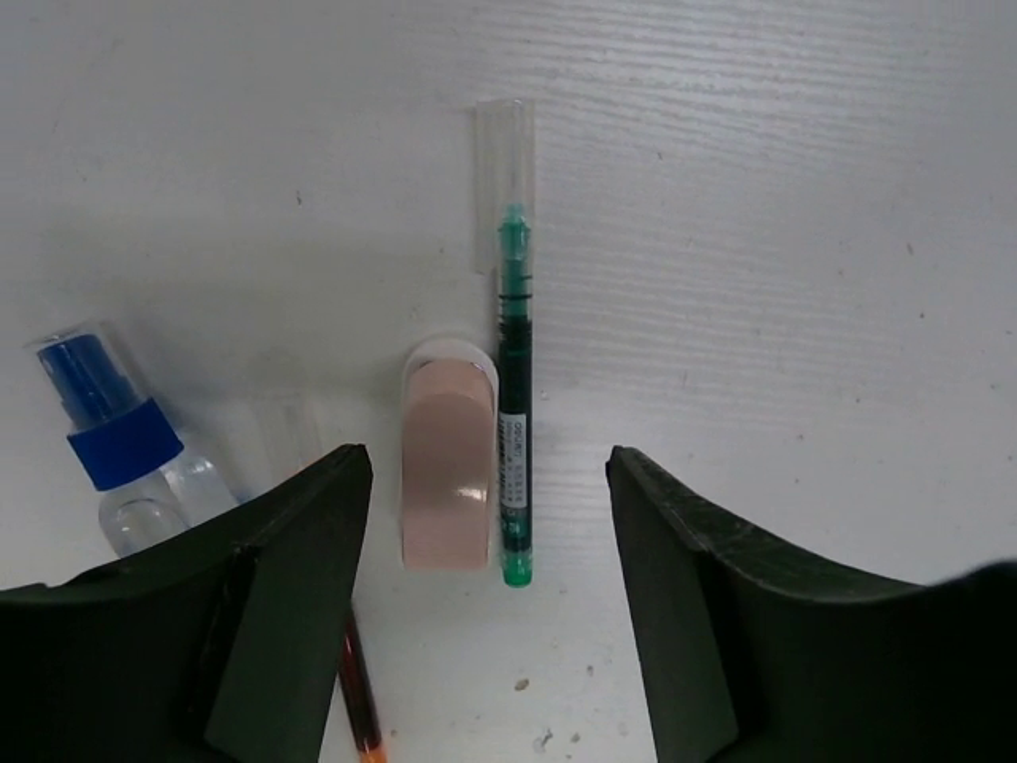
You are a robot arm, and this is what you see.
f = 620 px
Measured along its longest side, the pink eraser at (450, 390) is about 0.062m.
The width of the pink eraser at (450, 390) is 0.022m.
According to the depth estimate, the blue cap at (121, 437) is 0.157m from the camera.
